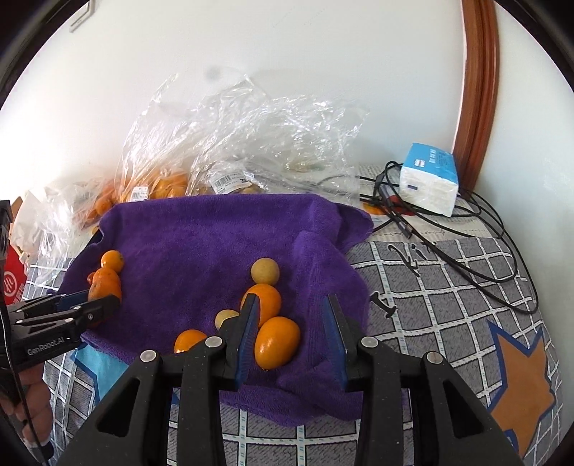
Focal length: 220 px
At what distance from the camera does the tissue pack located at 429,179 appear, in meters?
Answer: Roughly 0.248 m.
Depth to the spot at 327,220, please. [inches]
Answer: It's roughly 8.6 in from the lens.
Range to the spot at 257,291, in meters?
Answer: Maybe 0.172 m.
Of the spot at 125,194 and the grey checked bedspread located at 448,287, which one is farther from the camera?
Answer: The spot at 125,194, by depth.
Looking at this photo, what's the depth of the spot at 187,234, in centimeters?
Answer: About 26.1 cm from the camera.
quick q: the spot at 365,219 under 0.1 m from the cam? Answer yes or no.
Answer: no
